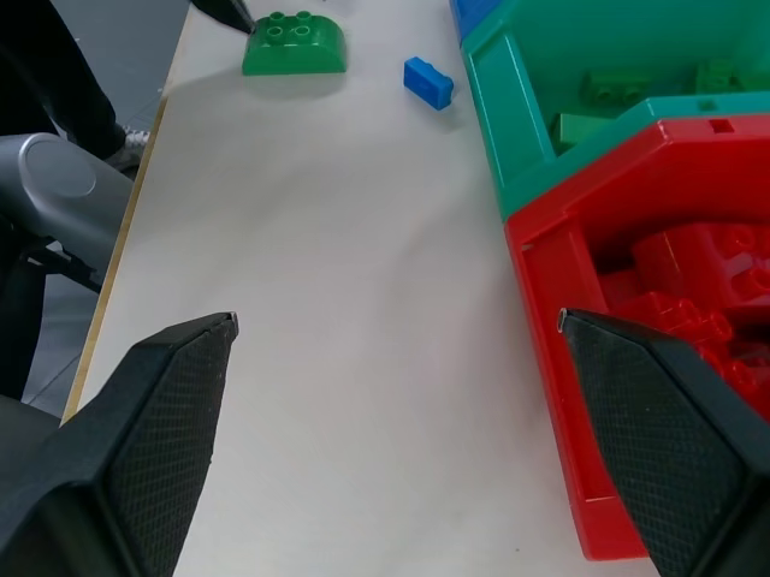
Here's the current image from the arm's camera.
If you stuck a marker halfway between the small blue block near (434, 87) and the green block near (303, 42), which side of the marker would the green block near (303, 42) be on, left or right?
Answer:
Left.
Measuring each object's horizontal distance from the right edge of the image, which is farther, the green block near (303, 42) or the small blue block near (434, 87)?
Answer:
The green block.
